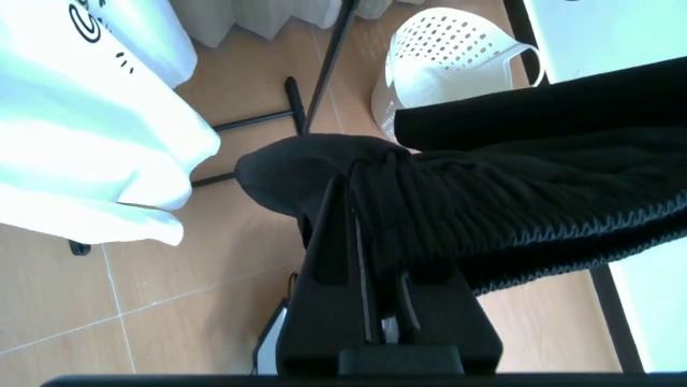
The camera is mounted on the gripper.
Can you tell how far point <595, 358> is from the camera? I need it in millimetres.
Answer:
1361 mm.
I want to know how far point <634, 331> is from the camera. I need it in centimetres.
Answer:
129.1 cm.
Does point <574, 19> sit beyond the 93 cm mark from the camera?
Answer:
Yes.
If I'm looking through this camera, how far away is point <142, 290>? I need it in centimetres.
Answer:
106.6 cm.
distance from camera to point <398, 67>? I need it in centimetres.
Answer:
128.4 cm.
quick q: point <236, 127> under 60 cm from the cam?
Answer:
No.
